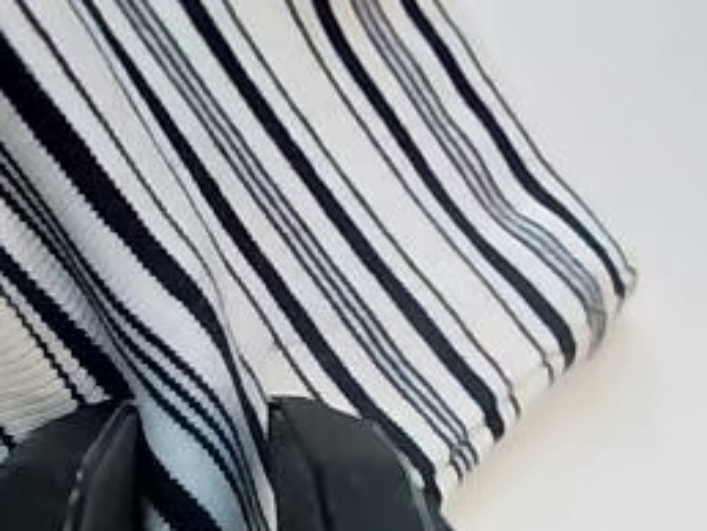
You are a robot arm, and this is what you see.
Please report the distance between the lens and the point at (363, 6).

0.150m

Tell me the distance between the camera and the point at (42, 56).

0.103m

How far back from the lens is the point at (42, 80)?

0.102m

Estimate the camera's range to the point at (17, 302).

0.092m

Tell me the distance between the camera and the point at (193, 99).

0.120m

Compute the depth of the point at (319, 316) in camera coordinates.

0.124m

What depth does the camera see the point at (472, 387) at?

0.140m

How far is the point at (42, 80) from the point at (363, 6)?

0.065m

